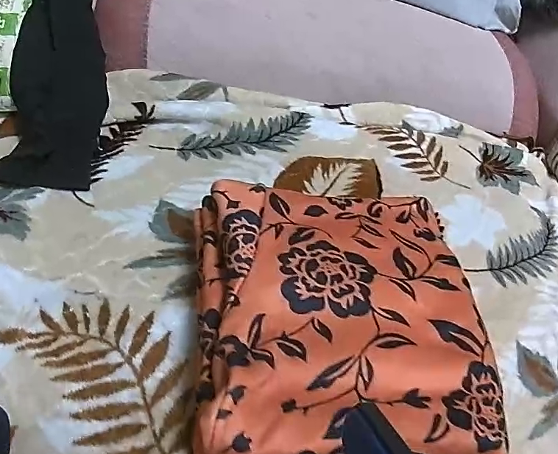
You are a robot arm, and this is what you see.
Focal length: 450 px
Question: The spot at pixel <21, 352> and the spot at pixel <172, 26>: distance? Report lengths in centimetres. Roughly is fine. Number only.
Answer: 52

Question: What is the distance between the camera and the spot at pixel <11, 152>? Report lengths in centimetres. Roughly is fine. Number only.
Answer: 45

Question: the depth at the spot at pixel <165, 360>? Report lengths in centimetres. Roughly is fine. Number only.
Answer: 31

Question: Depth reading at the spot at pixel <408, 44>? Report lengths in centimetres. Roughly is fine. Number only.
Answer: 69

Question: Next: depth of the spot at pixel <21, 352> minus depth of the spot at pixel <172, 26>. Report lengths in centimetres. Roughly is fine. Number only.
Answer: -34

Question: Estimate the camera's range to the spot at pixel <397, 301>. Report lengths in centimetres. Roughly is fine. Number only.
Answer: 34

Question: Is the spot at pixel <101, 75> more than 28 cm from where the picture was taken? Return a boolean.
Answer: True

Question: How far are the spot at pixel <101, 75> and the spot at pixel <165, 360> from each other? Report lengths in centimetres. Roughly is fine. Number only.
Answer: 41

